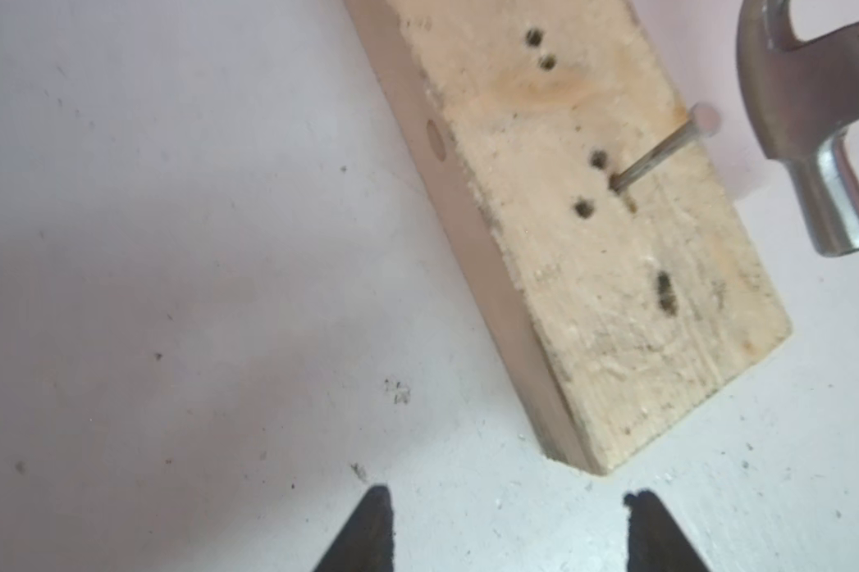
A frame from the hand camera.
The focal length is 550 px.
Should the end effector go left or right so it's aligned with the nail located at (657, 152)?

right

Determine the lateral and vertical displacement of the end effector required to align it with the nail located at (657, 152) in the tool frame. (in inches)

right 1.6 in / up 1.4 in

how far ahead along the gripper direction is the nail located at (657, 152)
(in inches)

about 2.9 in

